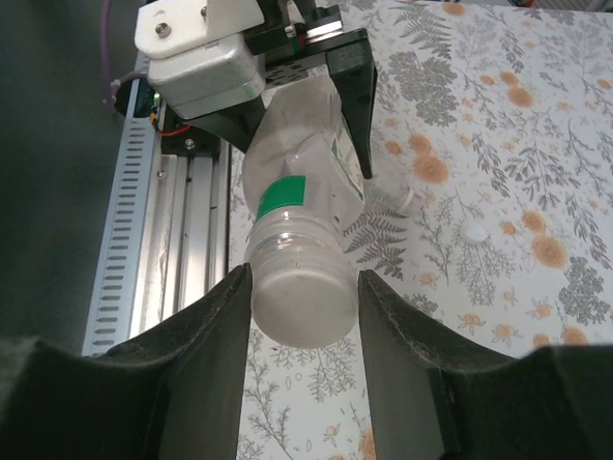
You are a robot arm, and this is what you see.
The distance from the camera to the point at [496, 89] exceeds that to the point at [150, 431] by 551 mm.
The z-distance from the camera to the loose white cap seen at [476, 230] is 478 mm.
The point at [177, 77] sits 153 mm from the camera.
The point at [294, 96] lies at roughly 250 mm from the camera.
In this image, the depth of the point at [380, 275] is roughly 449 mm.
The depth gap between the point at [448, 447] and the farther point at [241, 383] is 70 mm.
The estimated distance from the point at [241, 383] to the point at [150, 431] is 72 mm.
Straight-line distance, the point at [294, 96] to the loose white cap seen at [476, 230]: 320 mm.
